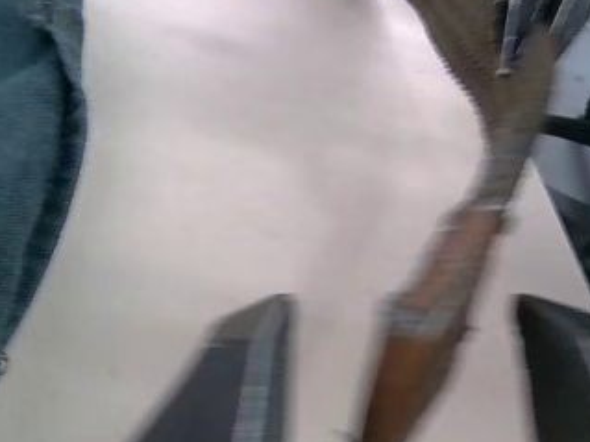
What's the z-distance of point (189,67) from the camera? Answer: About 30.0 centimetres.
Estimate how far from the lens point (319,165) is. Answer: About 27.8 centimetres.
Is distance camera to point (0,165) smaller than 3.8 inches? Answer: No.
